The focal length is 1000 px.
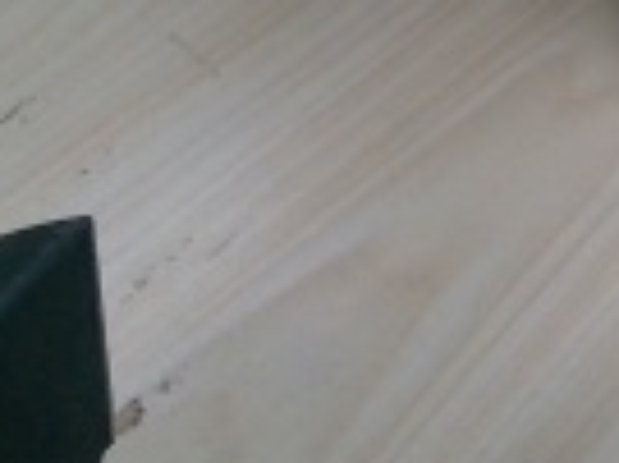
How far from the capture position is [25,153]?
9.80 inches

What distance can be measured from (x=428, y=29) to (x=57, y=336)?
0.614ft

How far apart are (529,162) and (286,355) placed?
0.076 metres

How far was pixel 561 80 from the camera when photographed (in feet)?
0.822

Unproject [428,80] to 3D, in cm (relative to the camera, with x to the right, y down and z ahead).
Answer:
(3.1, -3.9, 25.3)

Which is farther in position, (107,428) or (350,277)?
(350,277)

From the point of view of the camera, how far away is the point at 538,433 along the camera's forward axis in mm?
210

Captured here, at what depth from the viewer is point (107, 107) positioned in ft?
0.832

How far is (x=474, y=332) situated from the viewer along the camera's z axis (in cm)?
22.1

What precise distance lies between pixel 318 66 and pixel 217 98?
2.7cm

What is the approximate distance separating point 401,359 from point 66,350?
0.439 feet

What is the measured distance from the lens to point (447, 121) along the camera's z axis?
247 mm

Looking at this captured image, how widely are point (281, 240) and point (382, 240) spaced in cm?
2.3

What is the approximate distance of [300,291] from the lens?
0.749ft

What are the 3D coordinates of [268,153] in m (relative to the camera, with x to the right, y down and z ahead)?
(-0.009, -0.019, 0.245)

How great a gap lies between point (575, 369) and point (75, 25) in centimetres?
15.4

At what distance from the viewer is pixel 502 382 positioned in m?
0.215

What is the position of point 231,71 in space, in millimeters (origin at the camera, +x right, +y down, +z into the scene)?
(-19, -41, 257)

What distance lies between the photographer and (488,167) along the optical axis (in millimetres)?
240
